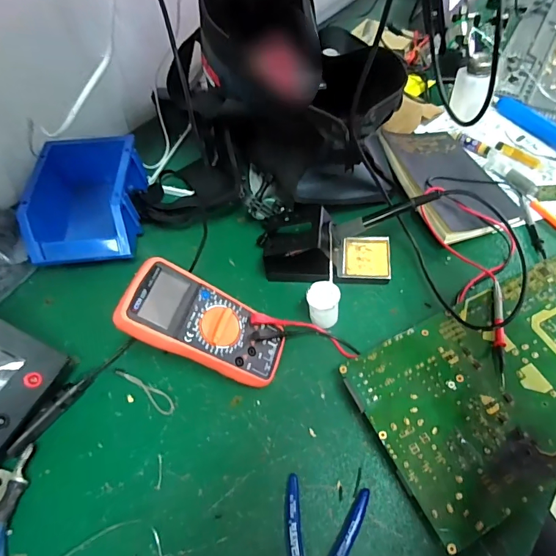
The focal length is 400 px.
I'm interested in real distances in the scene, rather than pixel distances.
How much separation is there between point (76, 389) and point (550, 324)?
0.54 m

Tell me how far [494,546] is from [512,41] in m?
0.95

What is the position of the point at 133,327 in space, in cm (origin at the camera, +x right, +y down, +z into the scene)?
(-13.0, 4.7, 39.4)

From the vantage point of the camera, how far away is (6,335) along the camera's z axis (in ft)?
1.44

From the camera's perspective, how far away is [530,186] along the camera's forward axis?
576 millimetres

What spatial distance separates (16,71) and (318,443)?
628 millimetres

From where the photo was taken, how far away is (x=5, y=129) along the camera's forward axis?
648 millimetres

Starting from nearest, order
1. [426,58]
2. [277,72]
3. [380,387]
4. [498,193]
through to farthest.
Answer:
[380,387] → [277,72] → [498,193] → [426,58]

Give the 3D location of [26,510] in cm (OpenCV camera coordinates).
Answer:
(-24.2, 23.0, 42.1)

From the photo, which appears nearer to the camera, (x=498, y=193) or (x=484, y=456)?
(x=484, y=456)

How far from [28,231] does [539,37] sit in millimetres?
1018

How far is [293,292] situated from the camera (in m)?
0.53

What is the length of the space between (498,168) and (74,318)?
64.5cm

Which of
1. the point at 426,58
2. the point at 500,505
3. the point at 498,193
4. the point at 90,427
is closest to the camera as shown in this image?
the point at 500,505

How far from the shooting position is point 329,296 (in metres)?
0.46

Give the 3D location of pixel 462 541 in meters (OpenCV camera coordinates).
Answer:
(0.159, 0.226, 0.314)

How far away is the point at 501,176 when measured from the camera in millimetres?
600

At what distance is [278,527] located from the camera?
36.9 centimetres

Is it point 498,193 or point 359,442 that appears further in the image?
point 498,193

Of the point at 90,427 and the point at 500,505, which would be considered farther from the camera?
the point at 90,427

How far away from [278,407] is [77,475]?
210 mm

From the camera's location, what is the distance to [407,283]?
51.4cm

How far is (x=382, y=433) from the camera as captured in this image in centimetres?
37.5
